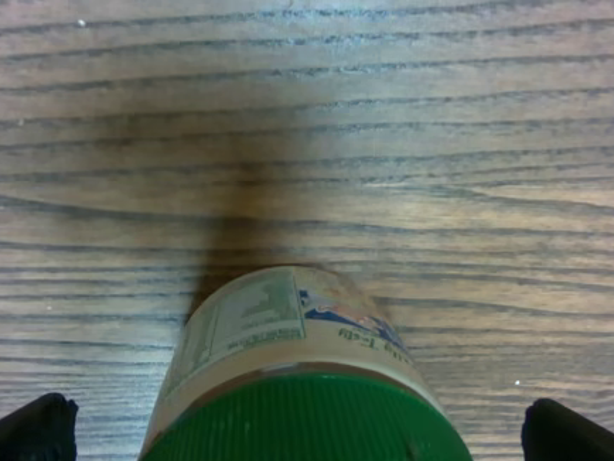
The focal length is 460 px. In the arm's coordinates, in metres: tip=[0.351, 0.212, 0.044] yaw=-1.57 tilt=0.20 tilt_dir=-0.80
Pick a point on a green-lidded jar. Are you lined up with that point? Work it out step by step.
Green-lidded jar: pixel (302, 423)
Where the gripper would land: (288, 320)
Error right in the image ≈ -0.004 m
Error up in the image ≈ 0.014 m, after correcting for the viewing angle (in raw pixels, the point is below the landing spot)
Image right, in the arm's axes = (cos(yaw), sin(yaw)) = (cos(-1.57), sin(-1.57)) = (0.001, -1.000)
Image up, in the arm's axes = (-sin(yaw), cos(yaw)) = (1.000, 0.001)
Move = error right * image right + error up * image up = -0.004 * (0.001, -1.000) + 0.014 * (1.000, 0.001) = (0.014, 0.004) m
Target = tip + move = (0.351, 0.212) + (0.014, 0.004) = (0.365, 0.216) m
Length of the move = sqrt(0.014^2 + 0.004^2) = 0.015 m
Lined up (within 0.02 m)? 0.015 < 0.02, so yes
